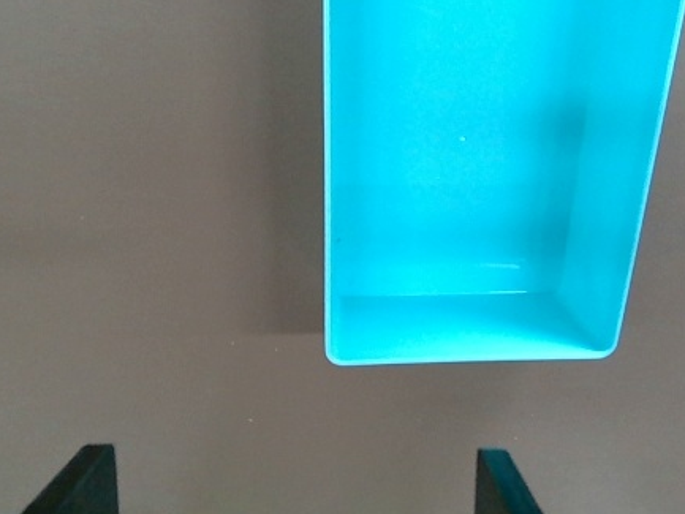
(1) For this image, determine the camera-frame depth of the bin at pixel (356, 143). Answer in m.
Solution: 0.530m.
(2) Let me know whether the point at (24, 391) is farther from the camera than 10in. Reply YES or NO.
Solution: YES.
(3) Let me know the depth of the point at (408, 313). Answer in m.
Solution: 0.561m.
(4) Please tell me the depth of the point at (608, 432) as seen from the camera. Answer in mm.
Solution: 667mm.
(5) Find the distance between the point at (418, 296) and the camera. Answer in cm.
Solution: 59.1cm.
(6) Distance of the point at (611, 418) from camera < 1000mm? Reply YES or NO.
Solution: YES.
